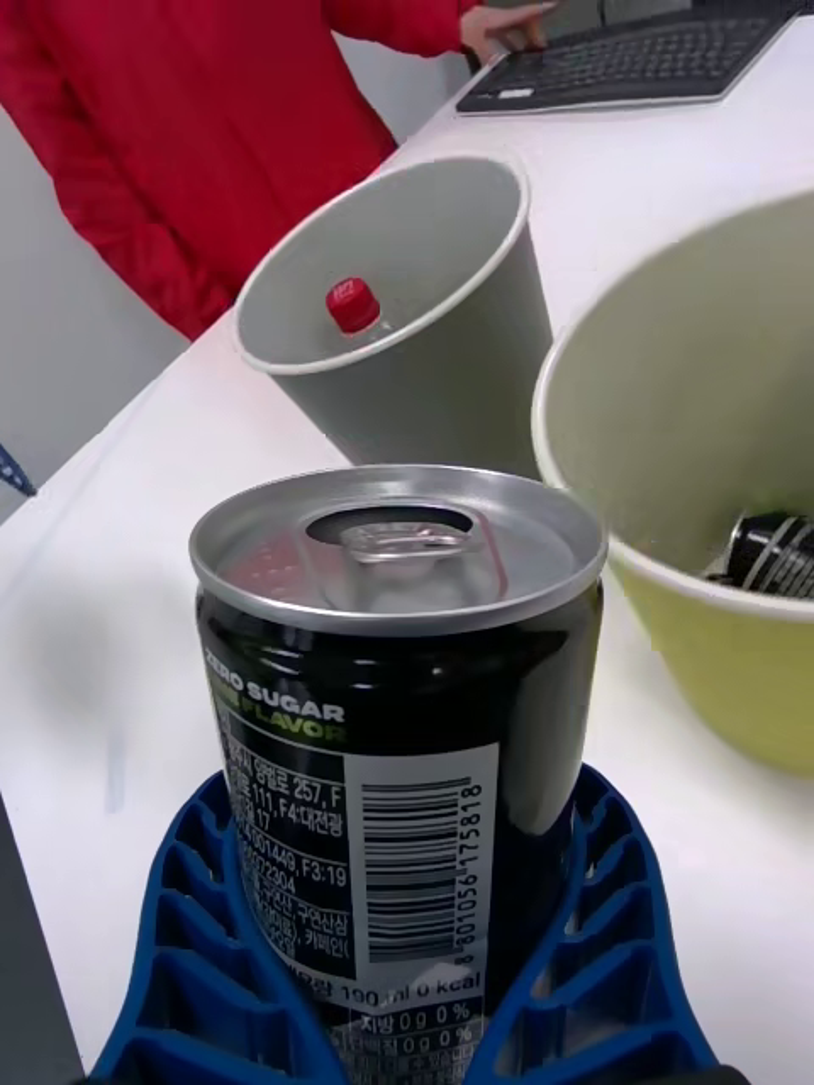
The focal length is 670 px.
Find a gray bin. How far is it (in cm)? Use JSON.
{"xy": [457, 268], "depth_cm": 49.8}
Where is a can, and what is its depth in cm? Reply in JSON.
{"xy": [767, 551], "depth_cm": 38.3}
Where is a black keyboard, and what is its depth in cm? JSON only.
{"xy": [702, 55], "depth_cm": 79.5}
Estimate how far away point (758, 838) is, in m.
0.348
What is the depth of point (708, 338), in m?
0.326
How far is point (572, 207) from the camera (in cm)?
75.5
